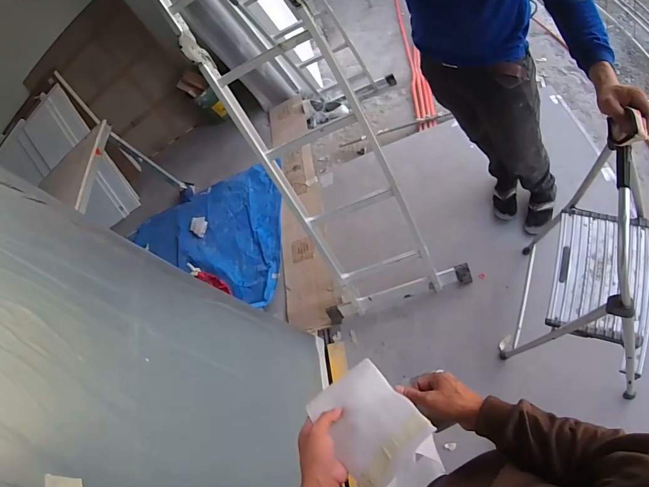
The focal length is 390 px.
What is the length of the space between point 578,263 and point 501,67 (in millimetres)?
534

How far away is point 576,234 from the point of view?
87.4 cm

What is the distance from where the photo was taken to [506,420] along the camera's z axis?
0.394 meters

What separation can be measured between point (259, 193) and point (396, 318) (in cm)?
113.5

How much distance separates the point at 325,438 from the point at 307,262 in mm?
1357

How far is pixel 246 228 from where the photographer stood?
2.118 metres

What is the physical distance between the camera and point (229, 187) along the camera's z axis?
2388mm

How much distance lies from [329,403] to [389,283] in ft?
3.300

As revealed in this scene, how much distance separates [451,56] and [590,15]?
433 millimetres

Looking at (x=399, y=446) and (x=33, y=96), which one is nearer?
(x=399, y=446)

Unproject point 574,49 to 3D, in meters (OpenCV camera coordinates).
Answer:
(0.436, -0.348, 0.511)

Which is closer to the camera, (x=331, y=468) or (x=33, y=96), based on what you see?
(x=331, y=468)

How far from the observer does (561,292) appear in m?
0.842

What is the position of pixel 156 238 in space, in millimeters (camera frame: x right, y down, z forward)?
(-1136, -45, 2450)

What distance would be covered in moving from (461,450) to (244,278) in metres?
1.298

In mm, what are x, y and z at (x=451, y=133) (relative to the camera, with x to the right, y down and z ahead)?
(605, -534, 1731)

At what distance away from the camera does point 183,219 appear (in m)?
2.402

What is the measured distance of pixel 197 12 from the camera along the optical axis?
1.793m

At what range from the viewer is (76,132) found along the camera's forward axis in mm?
2307

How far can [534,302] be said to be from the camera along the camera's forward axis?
1168 millimetres
